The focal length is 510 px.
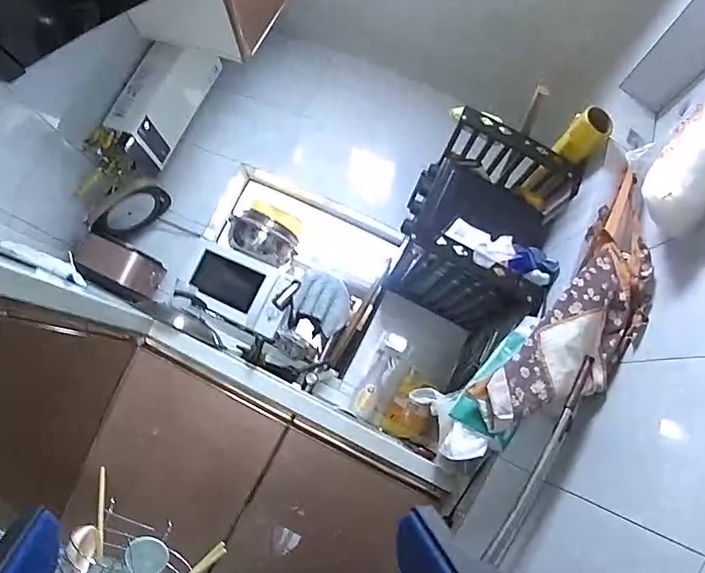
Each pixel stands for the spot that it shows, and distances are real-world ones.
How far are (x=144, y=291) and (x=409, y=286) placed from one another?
902mm

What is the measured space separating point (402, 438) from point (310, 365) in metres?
0.41

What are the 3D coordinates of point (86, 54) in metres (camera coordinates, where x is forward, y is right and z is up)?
(1.292, -0.753, 0.751)

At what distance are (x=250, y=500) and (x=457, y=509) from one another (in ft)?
1.72

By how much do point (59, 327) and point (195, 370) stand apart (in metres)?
0.47

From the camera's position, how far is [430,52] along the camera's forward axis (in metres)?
1.88

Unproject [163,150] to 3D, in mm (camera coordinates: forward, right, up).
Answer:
(1760, -673, 527)

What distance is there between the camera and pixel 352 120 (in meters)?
2.04

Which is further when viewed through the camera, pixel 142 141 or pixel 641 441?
pixel 142 141

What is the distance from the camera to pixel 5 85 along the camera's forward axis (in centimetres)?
102.5

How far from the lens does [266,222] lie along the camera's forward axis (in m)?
1.88

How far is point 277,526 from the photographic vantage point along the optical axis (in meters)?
1.18

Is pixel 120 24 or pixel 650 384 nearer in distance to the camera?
pixel 650 384

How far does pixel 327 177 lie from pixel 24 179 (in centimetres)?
112.5

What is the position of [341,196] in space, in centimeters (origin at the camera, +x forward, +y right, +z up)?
(198.0, -3.5, 35.1)

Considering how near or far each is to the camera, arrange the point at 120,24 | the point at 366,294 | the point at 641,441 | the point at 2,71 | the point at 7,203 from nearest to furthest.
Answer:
the point at 641,441 → the point at 2,71 → the point at 7,203 → the point at 120,24 → the point at 366,294

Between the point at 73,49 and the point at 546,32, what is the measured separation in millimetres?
1489

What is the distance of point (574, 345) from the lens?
1017 millimetres

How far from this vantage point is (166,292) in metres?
1.80

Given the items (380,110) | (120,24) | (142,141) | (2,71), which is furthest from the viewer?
(380,110)

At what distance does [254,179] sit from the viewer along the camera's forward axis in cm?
198.8

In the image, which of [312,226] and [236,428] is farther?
[312,226]

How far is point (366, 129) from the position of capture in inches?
80.17
